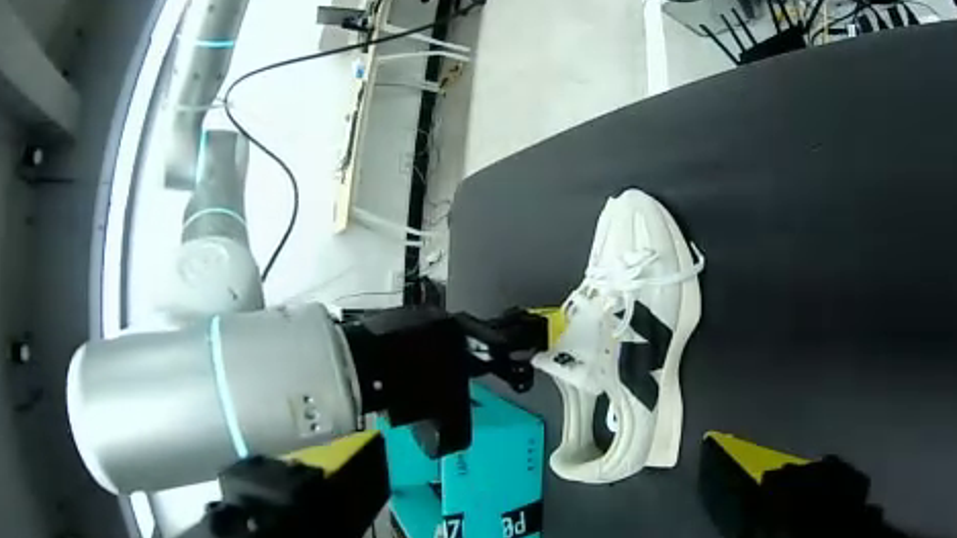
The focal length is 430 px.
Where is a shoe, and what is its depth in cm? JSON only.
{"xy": [612, 365], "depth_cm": 37.5}
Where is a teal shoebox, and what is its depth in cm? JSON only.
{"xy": [467, 508], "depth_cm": 52.2}
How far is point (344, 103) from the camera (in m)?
3.00
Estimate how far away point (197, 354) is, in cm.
18.2
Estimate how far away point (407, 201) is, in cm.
341.1
